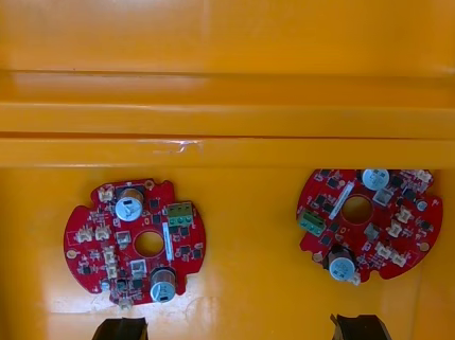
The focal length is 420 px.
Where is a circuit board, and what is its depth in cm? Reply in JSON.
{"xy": [111, 244], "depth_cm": 27.5}
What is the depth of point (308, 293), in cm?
30.0
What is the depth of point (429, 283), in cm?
28.3
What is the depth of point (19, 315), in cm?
30.5
